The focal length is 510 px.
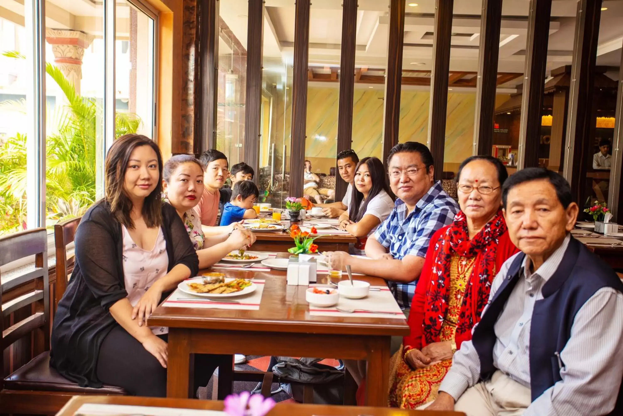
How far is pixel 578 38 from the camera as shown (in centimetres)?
586

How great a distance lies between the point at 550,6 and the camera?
5.82 meters

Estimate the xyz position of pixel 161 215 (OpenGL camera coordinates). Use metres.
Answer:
(-0.65, -0.03, -2.23)

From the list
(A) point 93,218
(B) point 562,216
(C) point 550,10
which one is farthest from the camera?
(C) point 550,10

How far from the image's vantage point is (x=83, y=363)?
1.89m

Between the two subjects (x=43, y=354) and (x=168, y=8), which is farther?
(x=168, y=8)

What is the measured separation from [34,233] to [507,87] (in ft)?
17.8

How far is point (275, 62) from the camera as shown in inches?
238

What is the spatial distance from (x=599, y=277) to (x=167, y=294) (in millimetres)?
1607

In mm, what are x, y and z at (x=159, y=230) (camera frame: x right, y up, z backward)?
(-654, -98, -2191)

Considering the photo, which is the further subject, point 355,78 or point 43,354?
point 355,78

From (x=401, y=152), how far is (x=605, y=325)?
1.61 metres

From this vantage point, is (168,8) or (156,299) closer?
(156,299)

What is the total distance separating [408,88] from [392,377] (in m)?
4.56

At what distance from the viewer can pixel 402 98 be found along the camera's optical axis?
6.01m

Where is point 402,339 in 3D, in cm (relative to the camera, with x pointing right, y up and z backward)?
(41, -59, -229)

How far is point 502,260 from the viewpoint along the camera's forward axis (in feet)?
6.64

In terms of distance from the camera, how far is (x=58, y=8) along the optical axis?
11.2 ft

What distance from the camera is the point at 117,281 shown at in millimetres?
1958

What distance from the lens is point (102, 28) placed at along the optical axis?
4.21 m

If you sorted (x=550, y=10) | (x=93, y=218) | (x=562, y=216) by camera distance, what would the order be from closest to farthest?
1. (x=562, y=216)
2. (x=93, y=218)
3. (x=550, y=10)

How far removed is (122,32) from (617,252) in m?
4.43

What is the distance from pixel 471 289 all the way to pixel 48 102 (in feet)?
9.46
